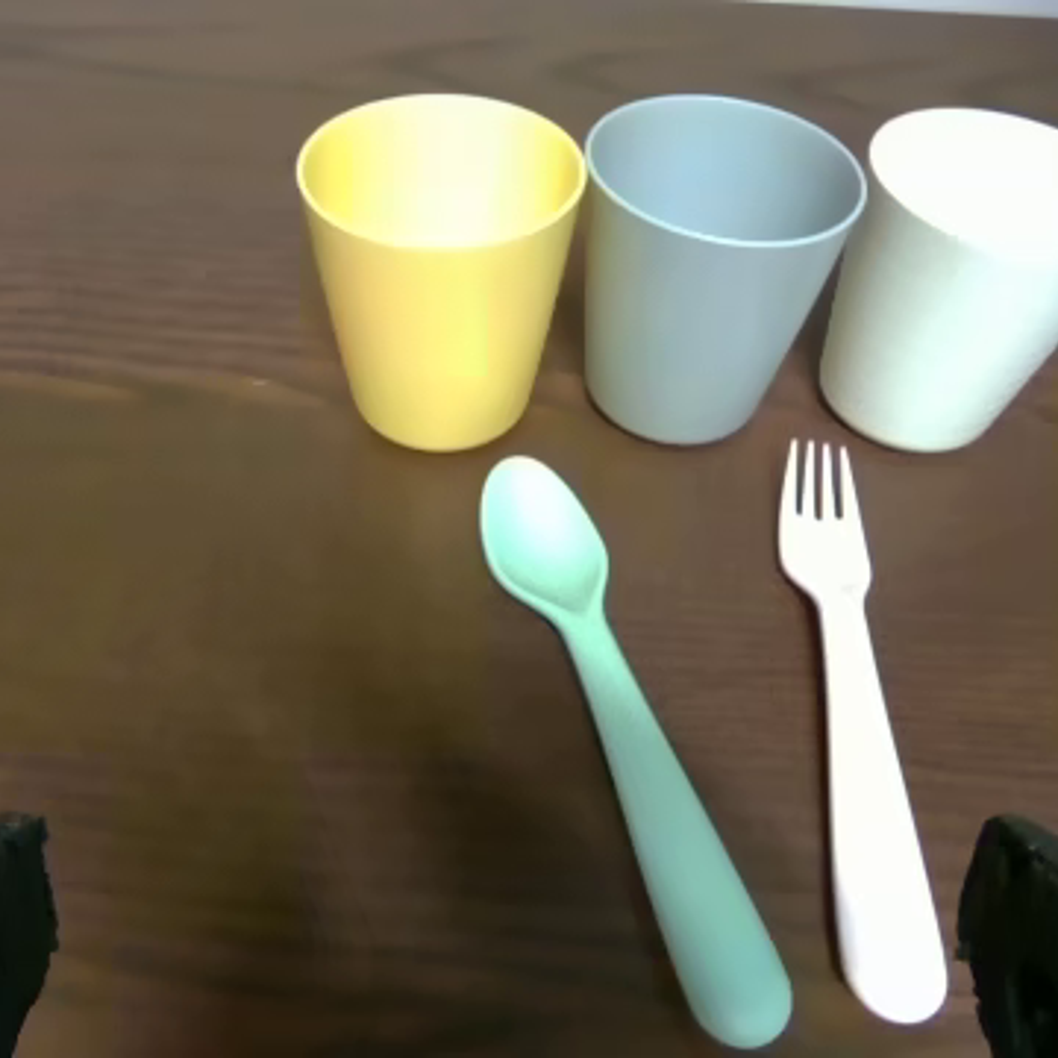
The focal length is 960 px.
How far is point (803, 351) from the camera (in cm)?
33.8
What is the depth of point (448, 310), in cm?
24.5
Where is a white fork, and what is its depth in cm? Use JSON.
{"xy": [889, 941], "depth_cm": 20.2}
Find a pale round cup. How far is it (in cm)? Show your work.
Position in the image: (1033, 207)
Endpoints: (949, 448), (1027, 119)
Span in the image = √((1027 − 949)² + (448 − 119)²) = 338 px
Actual span ≈ 9.9 cm
Distance from the camera = focal length × actual span / span in the image = 960 × 9.9 / 338 = 28.1 cm
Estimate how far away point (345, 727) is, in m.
0.236
